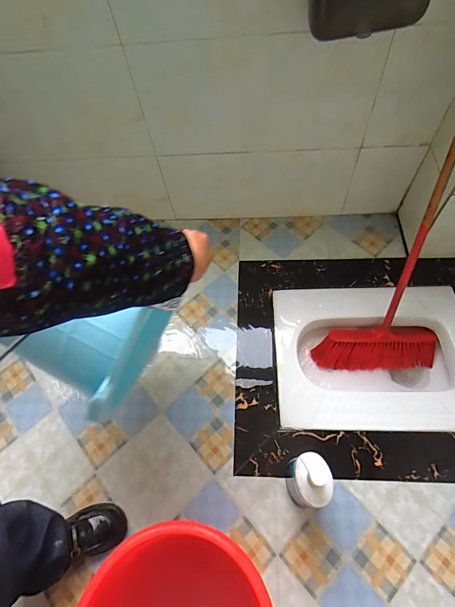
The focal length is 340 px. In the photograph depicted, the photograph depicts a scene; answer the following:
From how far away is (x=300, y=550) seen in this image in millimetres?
775

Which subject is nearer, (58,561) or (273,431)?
(58,561)

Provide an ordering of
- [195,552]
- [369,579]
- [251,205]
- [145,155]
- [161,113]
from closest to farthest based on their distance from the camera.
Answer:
[195,552] < [369,579] < [161,113] < [145,155] < [251,205]

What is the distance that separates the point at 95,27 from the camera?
75.3cm

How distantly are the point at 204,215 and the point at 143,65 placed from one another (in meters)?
0.531

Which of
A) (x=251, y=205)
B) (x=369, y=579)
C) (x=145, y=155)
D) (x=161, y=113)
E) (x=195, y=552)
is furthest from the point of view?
(x=251, y=205)

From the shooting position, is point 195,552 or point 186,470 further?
point 186,470

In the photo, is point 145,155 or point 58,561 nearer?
point 58,561

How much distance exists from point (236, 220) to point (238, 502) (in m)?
0.870

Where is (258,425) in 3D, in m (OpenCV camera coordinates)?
(0.082, 0.316, 0.906)

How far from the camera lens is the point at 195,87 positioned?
805 millimetres

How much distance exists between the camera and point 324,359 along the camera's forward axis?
3.390 feet

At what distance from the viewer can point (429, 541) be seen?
2.509 ft

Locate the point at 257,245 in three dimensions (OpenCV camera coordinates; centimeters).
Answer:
(10.3, -20.1, 117.2)

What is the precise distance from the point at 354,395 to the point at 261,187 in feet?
2.283

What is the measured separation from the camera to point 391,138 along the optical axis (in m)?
0.916

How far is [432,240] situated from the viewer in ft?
3.345

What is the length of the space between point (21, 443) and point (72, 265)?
883 mm

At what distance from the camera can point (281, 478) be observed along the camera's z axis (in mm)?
841

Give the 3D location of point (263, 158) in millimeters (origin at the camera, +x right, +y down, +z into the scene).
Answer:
(109, -436, 1011)

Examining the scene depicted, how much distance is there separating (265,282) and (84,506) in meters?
0.767

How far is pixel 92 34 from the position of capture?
755mm

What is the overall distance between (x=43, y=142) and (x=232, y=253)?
66.0 cm
